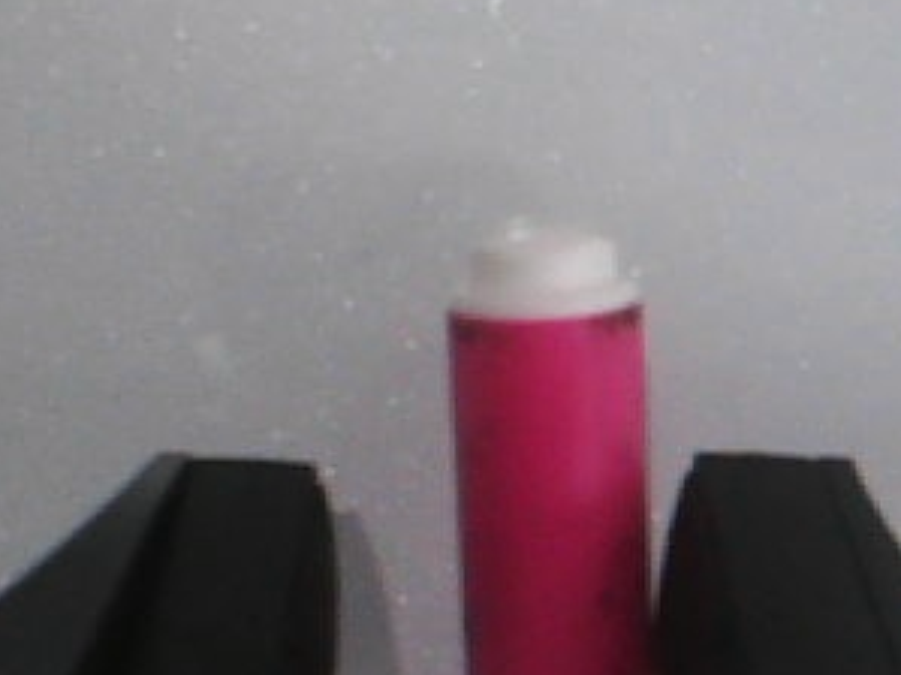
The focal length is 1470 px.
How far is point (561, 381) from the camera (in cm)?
11.0
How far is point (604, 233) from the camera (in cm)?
12.2
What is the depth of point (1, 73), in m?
0.122
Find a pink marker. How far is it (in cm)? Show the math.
Location: (549, 348)
Edges: (465, 603), (646, 594)
Size in pixels = √((646 - 465)² + (603 - 594)²) = 181 px
Physical size ≈ 1.4 cm
Distance = focal length × physical size / size in pixels = 1470 × 1.4 / 181 = 11.4 cm
